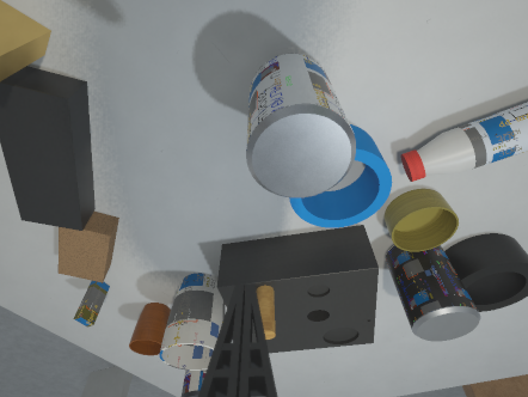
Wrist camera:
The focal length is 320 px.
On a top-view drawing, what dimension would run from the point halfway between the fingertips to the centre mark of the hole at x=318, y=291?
0.23 meters

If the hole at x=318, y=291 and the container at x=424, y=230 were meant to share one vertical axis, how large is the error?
0.14 meters

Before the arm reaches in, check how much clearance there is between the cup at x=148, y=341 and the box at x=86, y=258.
0.10 meters

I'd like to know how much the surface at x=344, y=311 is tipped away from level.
0 deg

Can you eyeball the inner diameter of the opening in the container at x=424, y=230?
0.07 meters

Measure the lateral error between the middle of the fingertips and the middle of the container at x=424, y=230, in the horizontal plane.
0.25 meters

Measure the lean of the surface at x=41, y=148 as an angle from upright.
90 deg

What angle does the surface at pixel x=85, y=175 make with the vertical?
0 deg

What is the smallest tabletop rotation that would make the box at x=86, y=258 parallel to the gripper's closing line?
65 deg

